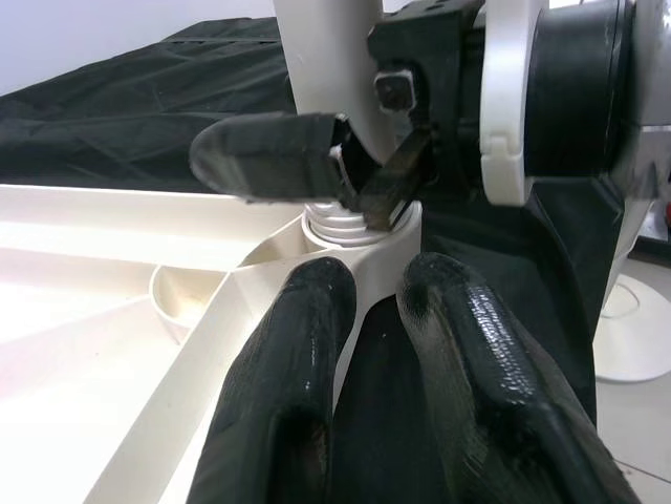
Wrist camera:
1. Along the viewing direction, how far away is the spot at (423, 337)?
8.1 cm
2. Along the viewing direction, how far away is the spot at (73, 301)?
24.3 cm
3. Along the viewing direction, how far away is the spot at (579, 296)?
20.7 cm
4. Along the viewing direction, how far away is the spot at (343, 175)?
12.4 cm
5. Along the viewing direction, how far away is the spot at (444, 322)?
7.0 cm
